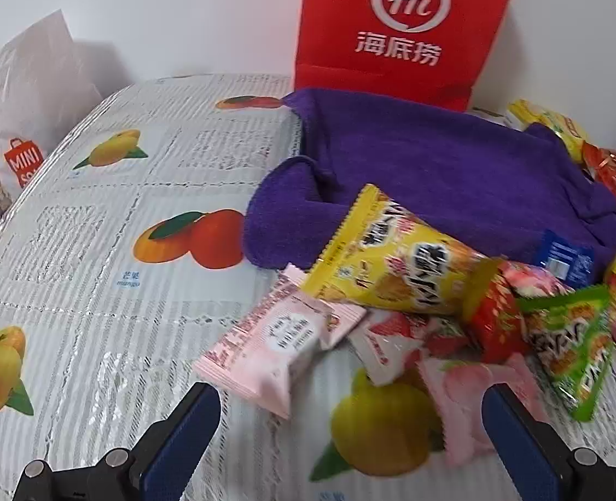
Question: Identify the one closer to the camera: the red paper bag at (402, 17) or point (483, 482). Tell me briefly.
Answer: Point (483, 482).

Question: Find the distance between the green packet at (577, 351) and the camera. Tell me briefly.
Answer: Roughly 14 centimetres from the viewpoint.

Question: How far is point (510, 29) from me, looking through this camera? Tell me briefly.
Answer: 37 centimetres.

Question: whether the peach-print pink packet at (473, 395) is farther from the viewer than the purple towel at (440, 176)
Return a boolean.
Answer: False

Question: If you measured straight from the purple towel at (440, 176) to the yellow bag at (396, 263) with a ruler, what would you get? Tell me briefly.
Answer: I'd say 18 centimetres.

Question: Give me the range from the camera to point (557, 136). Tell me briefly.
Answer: Somewhere near 33 centimetres.

